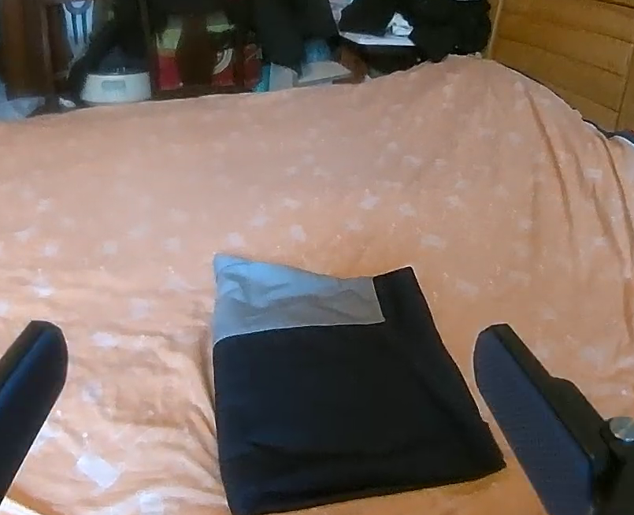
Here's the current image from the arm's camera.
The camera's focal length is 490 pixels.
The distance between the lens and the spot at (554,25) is 130.6 cm.
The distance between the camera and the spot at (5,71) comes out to 183.8 cm.
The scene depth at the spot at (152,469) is 41.2 cm.
